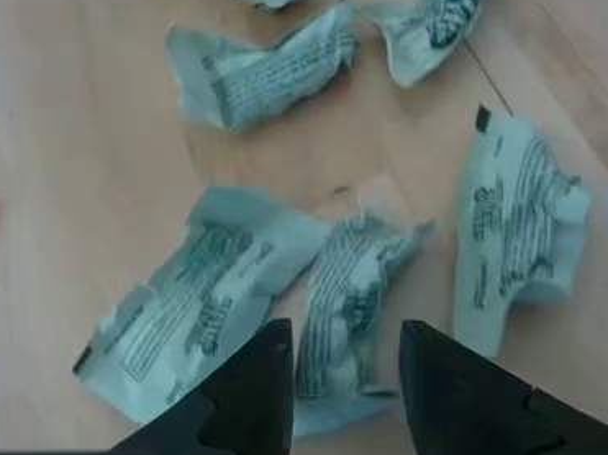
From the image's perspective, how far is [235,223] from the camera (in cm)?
12.2

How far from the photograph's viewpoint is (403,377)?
0.334 feet

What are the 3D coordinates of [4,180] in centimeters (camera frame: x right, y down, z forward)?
(-7.9, -1.2, 13.9)

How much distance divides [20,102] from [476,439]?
14.4 centimetres

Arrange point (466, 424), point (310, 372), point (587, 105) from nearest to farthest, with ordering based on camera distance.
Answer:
point (466, 424), point (310, 372), point (587, 105)

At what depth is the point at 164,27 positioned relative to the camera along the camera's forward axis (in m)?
0.154

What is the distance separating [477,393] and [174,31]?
0.106 metres

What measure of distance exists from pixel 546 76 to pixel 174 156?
0.313 feet

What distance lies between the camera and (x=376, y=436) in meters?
0.104

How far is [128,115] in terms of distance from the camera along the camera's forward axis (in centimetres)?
14.3

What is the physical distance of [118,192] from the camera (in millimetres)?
133

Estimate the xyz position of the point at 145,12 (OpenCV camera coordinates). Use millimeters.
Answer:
(-47, -63, 157)

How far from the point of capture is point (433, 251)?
0.118 metres

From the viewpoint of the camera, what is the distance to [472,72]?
0.136 m

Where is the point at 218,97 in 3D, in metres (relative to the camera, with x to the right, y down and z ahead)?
(-0.021, -0.031, 0.130)

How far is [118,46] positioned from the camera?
6.02 inches

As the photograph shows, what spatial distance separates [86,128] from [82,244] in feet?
0.112

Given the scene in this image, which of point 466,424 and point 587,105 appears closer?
point 466,424

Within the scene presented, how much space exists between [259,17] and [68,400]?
0.365 ft

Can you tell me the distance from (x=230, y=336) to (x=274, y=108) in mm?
57

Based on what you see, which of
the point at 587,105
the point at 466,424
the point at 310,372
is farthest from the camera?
the point at 587,105

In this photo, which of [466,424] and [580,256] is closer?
[466,424]

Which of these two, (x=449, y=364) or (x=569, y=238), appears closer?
(x=449, y=364)
